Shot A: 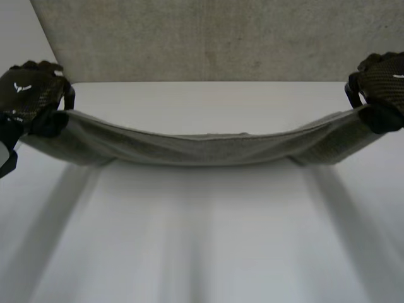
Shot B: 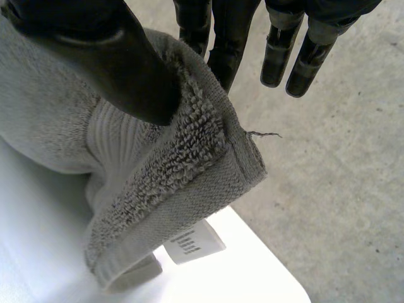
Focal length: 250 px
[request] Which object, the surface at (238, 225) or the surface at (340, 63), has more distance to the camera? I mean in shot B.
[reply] The surface at (238, 225)
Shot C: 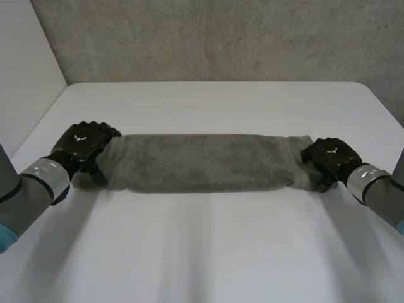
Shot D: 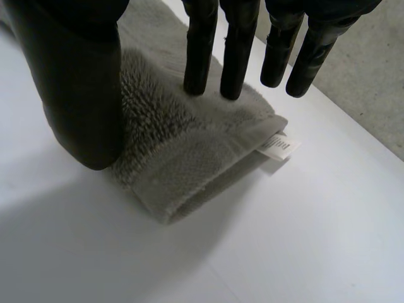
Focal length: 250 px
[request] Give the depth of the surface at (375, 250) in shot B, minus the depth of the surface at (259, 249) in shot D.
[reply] 32.9 centimetres
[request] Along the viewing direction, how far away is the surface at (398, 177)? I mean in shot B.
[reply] Approximately 56.5 centimetres
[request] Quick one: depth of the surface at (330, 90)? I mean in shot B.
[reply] Approximately 60.9 centimetres
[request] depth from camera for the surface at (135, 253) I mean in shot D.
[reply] Approximately 21.9 centimetres
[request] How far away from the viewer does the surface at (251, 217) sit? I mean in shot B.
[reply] Approximately 71.7 centimetres
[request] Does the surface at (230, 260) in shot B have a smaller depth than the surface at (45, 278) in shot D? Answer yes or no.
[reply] No
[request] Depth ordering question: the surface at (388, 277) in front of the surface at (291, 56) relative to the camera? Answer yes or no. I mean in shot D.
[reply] Yes
